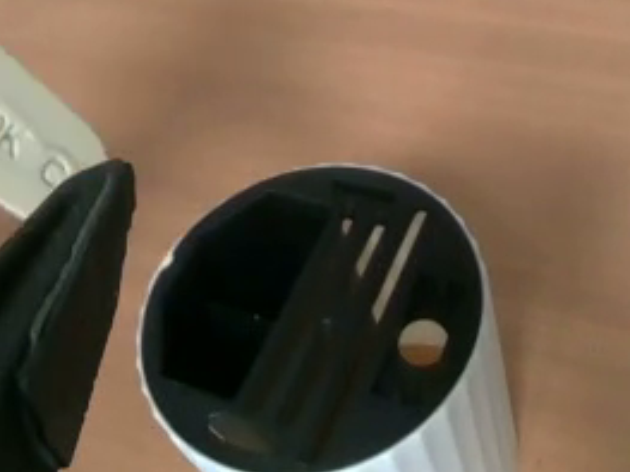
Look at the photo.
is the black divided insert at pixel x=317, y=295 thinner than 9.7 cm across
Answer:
No
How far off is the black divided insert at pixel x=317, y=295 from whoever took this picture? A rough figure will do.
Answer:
33 cm
